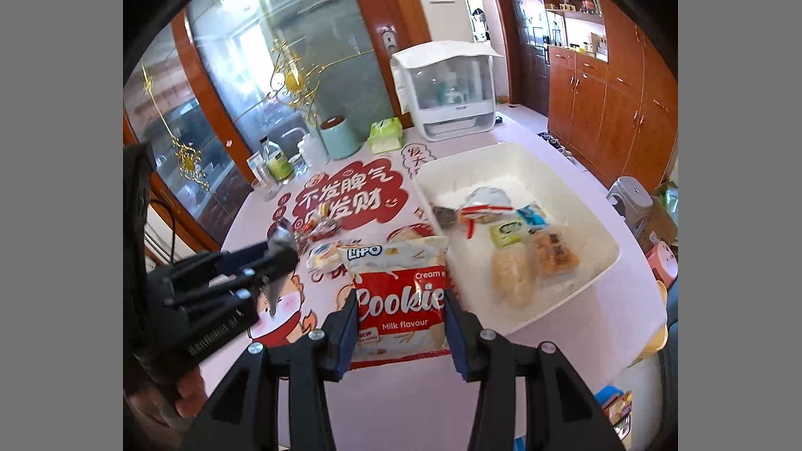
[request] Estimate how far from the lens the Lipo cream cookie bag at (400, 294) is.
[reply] It's roughly 11 cm from the lens.
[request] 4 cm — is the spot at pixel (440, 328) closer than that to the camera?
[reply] No.
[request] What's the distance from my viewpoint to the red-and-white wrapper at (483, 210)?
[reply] Around 32 cm.
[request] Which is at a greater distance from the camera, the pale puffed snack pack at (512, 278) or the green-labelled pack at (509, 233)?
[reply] The green-labelled pack, it's more distant.
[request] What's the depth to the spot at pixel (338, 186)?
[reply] Close to 57 cm.
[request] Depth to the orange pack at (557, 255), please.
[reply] 25 cm or so.
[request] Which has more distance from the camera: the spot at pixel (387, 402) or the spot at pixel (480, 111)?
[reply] The spot at pixel (480, 111) is further.
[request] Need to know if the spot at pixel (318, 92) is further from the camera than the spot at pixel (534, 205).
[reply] Yes.
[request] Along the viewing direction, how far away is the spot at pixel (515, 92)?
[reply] That's 225 cm.
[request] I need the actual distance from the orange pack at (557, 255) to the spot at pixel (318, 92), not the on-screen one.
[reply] About 81 cm.
